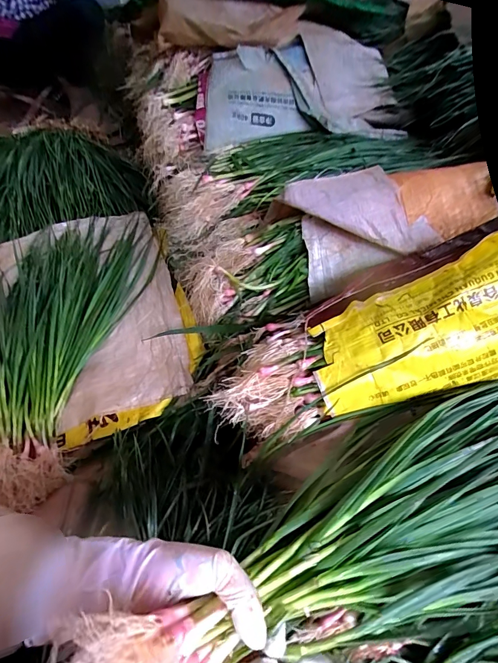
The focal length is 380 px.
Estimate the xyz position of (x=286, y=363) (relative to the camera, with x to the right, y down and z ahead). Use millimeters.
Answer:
(48, 41, 494)

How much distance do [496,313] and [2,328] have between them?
35.37 inches

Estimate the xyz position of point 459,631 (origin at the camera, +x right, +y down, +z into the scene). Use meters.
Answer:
(0.219, 0.312, 0.395)

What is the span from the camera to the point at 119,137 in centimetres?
126.8

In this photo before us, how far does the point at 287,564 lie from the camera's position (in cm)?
31.5

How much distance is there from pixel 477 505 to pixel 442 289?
25.2cm

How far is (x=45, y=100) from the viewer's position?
3.989ft

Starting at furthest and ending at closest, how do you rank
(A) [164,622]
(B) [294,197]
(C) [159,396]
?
(C) [159,396] > (B) [294,197] > (A) [164,622]

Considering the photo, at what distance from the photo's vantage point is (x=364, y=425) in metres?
0.46

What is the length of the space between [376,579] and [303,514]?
0.08 metres

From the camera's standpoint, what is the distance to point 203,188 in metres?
0.74

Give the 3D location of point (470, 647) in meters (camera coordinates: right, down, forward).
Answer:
(0.223, 0.318, 0.381)

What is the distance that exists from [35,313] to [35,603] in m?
0.66

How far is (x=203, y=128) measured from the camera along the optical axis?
80.2 centimetres

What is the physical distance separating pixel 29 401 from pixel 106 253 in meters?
0.39

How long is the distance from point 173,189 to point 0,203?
491mm

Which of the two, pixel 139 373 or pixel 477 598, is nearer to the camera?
pixel 477 598

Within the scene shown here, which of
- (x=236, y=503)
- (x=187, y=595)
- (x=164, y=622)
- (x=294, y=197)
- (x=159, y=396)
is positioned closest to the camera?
(x=164, y=622)

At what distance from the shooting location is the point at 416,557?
0.34 metres

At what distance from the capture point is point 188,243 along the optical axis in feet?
2.41

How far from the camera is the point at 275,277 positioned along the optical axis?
64.7 cm

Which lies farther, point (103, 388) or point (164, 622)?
point (103, 388)
